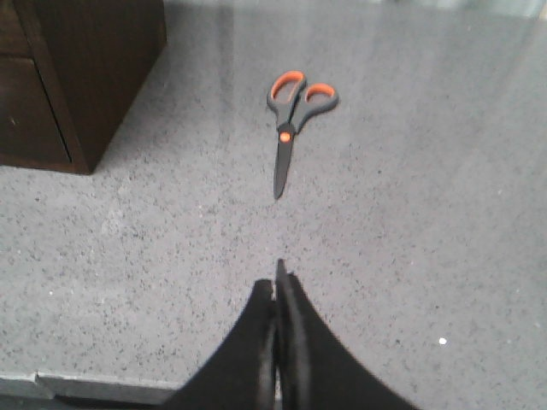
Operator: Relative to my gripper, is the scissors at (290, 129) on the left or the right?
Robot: Right.
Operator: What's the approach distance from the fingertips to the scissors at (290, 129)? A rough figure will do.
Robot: Approx. 33 cm.
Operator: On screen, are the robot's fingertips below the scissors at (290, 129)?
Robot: Yes.
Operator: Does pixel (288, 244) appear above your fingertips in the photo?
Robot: Yes.
